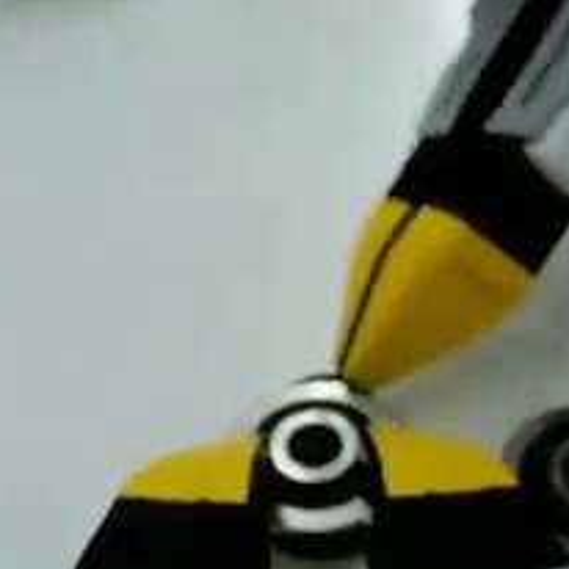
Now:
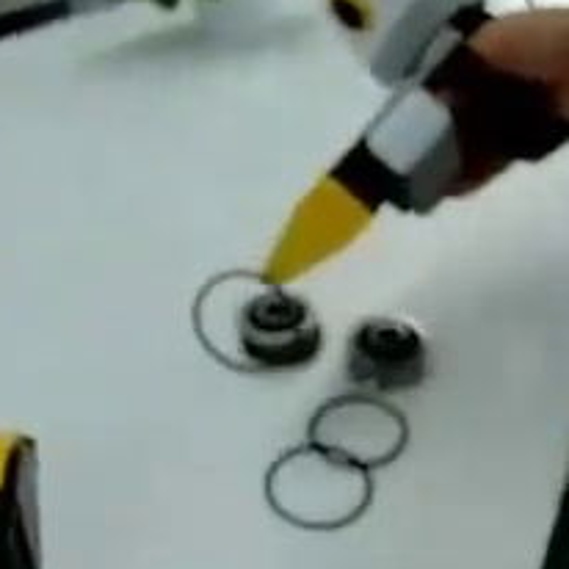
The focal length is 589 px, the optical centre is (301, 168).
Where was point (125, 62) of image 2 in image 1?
[32, 3]
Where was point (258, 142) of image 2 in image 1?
[209, 76]
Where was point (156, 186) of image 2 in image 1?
[58, 163]
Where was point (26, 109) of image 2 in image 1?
out of view
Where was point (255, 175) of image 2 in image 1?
[213, 127]
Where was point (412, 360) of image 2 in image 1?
out of view
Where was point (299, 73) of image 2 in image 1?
out of view
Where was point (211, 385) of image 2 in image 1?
out of view
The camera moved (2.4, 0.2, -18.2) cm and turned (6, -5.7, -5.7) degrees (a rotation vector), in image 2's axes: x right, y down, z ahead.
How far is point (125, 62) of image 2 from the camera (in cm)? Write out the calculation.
Match in image 1: (32, 3)
Lens distortion: too large to triangulate
Estimated depth: about 87.6 cm
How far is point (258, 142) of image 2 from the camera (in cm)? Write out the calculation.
Match in image 1: (209, 76)
Lens distortion: small
Without the rotation = (209, 76) rotated by (-6, 5.7, 5.7) degrees = (275, 133)
Disparity in x = 275 - 258 = 17 px
Pixels from centre = 275 - 301 = -26 px
Depth = (focal length * move right - pixels from centre * move ahead) / disparity = (589 * 2.4 - (-26) * (-18.2)) / 17 = (1413.6 - 473.2) / 17 = 940.4 / 17 = 55.3 cm
